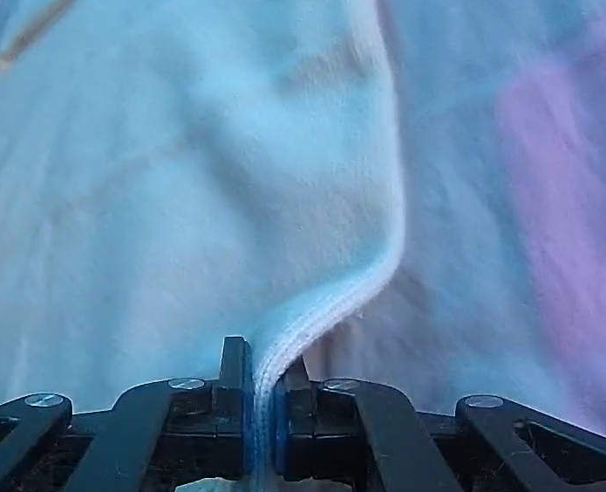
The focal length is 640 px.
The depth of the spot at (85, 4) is 17.1 in.
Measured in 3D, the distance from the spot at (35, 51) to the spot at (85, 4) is 2.6 in.
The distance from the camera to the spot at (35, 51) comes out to 18.4 in.
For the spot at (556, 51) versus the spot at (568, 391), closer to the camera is the spot at (568, 391).
